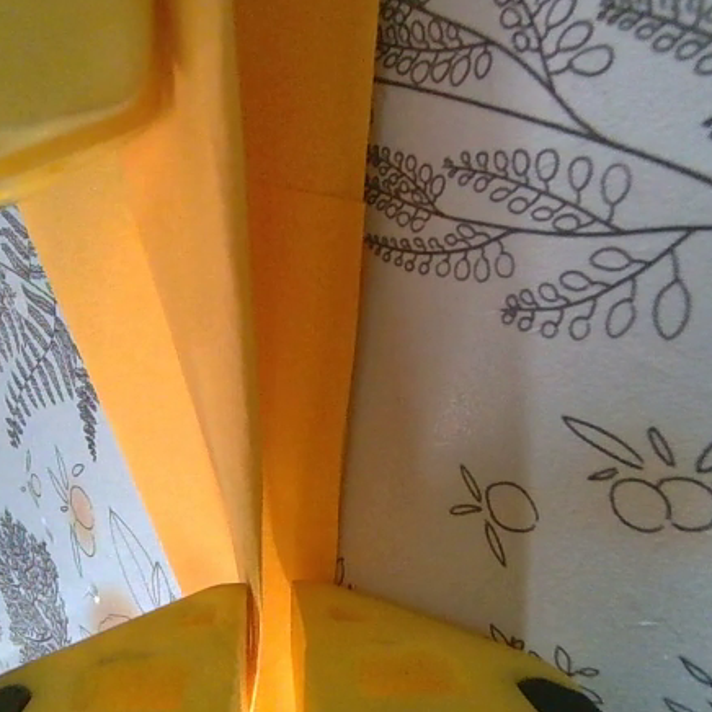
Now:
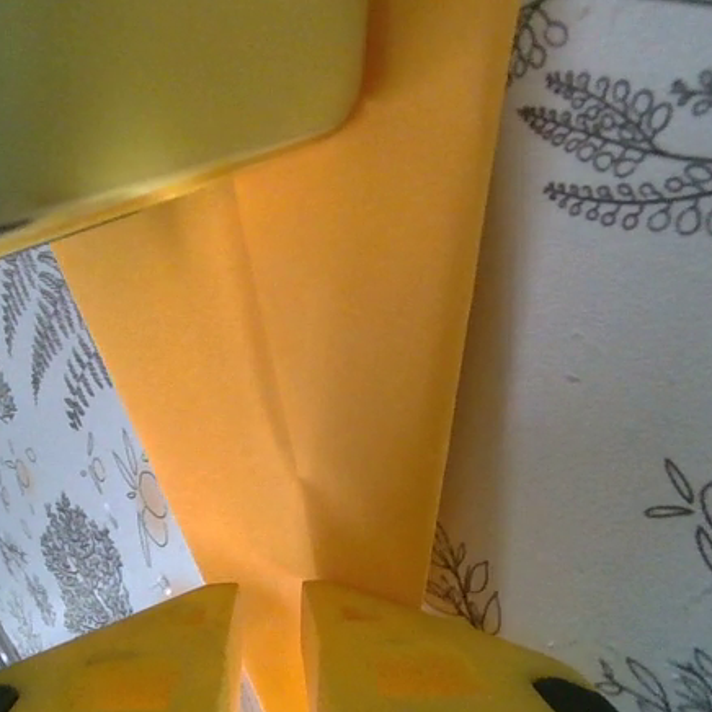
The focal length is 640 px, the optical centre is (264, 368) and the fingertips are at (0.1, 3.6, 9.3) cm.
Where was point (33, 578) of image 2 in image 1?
out of view
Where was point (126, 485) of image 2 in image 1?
[59, 500]
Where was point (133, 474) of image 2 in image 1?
[65, 489]
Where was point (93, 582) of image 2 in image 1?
[34, 594]
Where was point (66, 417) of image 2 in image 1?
[7, 436]
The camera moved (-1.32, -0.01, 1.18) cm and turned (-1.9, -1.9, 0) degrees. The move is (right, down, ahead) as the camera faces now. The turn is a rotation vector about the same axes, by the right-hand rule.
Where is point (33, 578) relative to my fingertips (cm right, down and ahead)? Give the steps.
In image 1: out of view, so can't triangulate
Depth ≈ 21.8 cm
Right of the camera = (x - centre x) · depth / focal length = (33 - 264) · 21.8 / 640 = -7.9 cm
Down from the camera = (y - centre y) · depth / focal length = (578 - 368) · 21.8 / 640 = 7.2 cm
Offset = (right, down, depth) - fingertips = (-7.9, 7.2, 21.8) - (0.1, 3.6, 9.3) = (-8.0, 3.6, 12.5) cm
Between the fingers? no
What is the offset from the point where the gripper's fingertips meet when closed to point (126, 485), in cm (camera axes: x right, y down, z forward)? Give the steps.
In image 1: (59, 500)
Lens distortion: small
Corrected for the turn = (59, 500) rotated by (1.9, 1.9, 0) degrees = (83, 477)
Parallax in x = 83 - 126 = -43 px
Pixels from centre = 83 - 264 = -181 px
Depth = (focal length · move right - pixels from centre · move ahead) / parallax = (640 · (-1.32) - (-181) · 1.18) / (-43) = (-844.8 - (-213.58)) / (-43) = -631.22 / (-43) = 14.7 cm
Right of the camera = (x - centre x) · depth / focal length = (126 - 264) · 14.7 / 640 = -3.2 cm
Down from the camera = (y - centre y) · depth / focal length = (485 - 368) · 14.7 / 640 = 2.7 cm
Offset = (right, down, depth) - fingertips = (-3.2, 2.7, 14.7) - (0.1, 3.6, 9.3) = (-3.3, -0.9, 5.4) cm
Between the fingers? no
